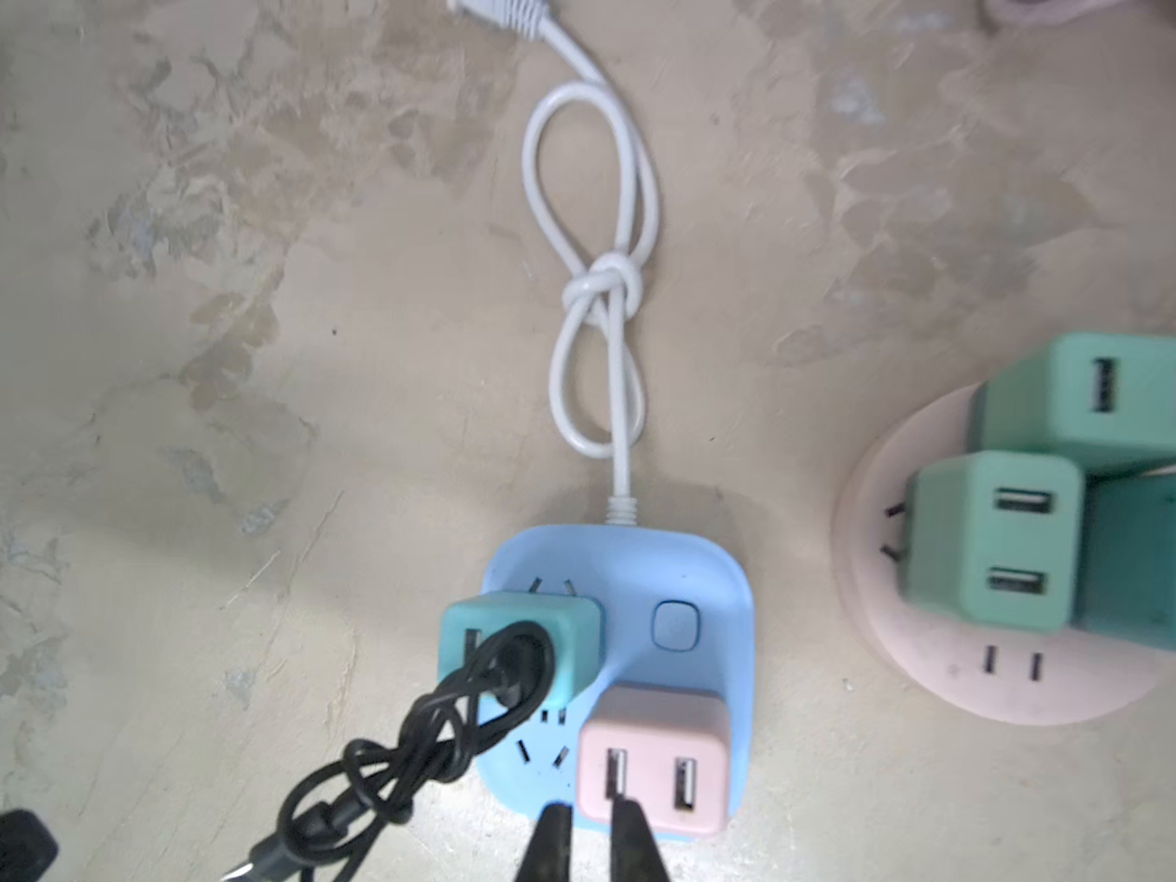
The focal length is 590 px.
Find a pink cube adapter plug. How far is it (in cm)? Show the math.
Location: (652, 763)
Edge pixels: (578, 754), (730, 769)
Apparent size = sqrt((730 - 578)^2 + (769 - 754)^2) = 153 px
Actual size ≈ 3.9 cm
Depth = focal length * actual size / apparent size = 590 * 3.9 / 153 = 15.0 cm
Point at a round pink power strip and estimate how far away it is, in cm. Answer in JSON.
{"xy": [1011, 684], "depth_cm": 17.8}
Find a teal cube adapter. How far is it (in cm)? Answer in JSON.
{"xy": [572, 629], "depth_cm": 16.1}
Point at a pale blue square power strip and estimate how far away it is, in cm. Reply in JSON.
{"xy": [724, 584], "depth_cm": 19.4}
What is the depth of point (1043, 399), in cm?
14.2
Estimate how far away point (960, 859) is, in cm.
20.5
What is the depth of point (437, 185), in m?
0.256
